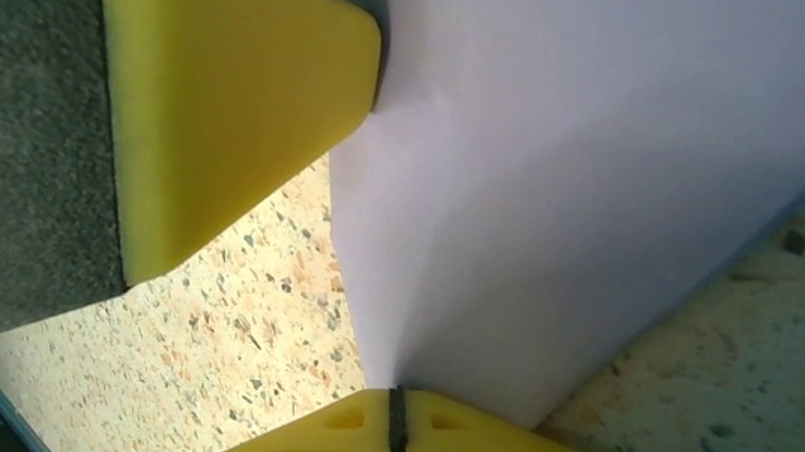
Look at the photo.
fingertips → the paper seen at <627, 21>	0.067 meters
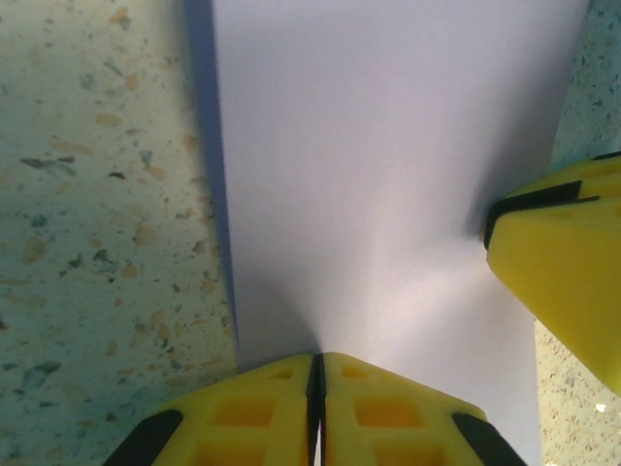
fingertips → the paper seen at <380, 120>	0.062 meters
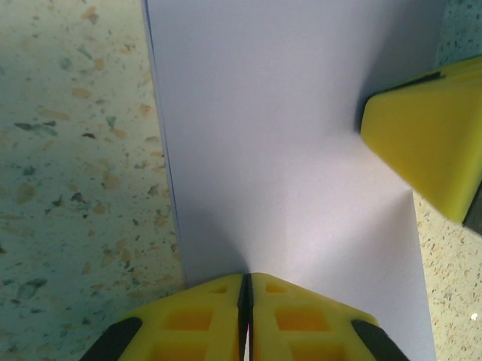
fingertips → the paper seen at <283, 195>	0.032 meters
